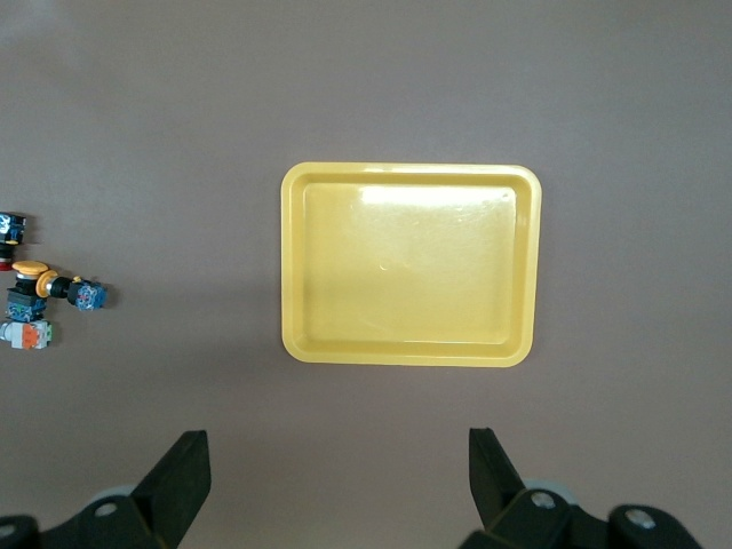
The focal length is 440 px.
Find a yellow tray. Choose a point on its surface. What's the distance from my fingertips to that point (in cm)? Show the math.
Where the fingertips would meet: at (339, 437), depth: about 16.4 cm
Yellow tray: at (410, 257), depth: about 60.0 cm
Forward = object depth - fingertip depth = 60.0 - 16.4 = 43.6 cm
Right of the fingertips: about 6.7 cm
Down from the fingertips: about -8.5 cm
Distance = sqrt(forward^2 + right^2 + down^2) = sqrt(43.6^2 + 6.7^2 + (-8.5)^2) = 44.9 cm
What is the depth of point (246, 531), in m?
0.657
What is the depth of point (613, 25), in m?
0.554
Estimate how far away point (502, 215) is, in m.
0.588
